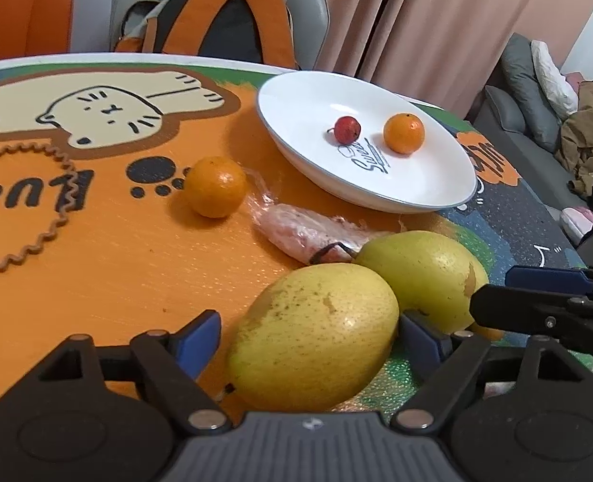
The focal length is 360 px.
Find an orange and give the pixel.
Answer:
[403,133]

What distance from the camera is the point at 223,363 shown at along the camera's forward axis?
0.542 feet

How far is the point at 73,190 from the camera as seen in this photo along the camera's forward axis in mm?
203

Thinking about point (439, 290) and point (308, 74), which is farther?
point (308, 74)

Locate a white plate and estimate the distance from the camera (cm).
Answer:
(306, 105), 33.1 cm

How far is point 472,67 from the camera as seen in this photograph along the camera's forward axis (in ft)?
5.42

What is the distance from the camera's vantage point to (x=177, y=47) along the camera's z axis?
0.54 meters

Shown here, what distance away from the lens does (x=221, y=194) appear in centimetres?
21.0

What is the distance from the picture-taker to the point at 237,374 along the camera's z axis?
0.411ft

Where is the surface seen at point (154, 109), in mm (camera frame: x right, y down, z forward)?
(-133, -121, 296)

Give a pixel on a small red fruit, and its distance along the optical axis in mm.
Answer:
[346, 128], 308 mm

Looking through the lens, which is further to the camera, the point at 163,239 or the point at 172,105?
the point at 172,105

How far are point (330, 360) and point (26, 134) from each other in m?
0.30

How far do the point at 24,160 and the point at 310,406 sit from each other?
26.6 centimetres

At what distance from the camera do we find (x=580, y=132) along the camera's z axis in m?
1.45

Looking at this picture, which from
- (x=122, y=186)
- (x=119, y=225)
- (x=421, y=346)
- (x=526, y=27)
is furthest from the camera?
(x=526, y=27)

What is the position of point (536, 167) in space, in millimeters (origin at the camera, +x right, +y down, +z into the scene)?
(1196, -359, 1447)

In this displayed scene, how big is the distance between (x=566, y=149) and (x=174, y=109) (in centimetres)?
207.6

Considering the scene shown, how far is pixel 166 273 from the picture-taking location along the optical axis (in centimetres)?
19.1

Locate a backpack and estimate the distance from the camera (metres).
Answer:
(220, 24), 0.575 metres

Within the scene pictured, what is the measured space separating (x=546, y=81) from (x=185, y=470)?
7.502 ft
